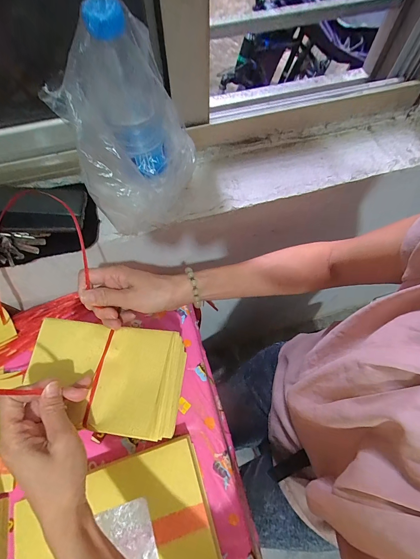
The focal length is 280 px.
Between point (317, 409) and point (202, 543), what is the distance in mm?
221

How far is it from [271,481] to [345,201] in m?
0.526

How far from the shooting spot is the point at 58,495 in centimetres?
23.2

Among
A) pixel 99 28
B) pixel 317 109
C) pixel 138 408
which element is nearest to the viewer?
pixel 99 28

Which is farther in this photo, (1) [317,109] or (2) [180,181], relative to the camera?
(1) [317,109]

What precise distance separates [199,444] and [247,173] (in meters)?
0.419

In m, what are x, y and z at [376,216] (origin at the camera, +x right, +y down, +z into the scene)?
(0.321, -0.121, 0.556)

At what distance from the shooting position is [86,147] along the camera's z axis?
27.1 cm

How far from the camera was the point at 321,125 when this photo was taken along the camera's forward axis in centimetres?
46.2

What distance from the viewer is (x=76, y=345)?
337mm

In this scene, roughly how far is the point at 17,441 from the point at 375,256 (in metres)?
0.394

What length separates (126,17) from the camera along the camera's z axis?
241 millimetres

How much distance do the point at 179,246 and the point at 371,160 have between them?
1.099 feet

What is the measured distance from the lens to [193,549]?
330mm

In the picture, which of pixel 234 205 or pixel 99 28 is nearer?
pixel 99 28

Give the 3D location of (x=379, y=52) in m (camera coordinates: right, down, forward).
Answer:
(0.298, -0.398, 0.518)

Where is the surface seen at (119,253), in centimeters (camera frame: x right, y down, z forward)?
(-14.1, -3.9, 44.3)

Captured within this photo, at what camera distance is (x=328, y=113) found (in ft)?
1.472

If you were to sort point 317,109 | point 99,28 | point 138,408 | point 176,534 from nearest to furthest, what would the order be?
1. point 99,28
2. point 138,408
3. point 176,534
4. point 317,109

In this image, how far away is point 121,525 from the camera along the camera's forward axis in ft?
1.112

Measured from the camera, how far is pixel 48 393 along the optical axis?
269 mm

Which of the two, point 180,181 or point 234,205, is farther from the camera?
point 234,205

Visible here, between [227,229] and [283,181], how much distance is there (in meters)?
0.112
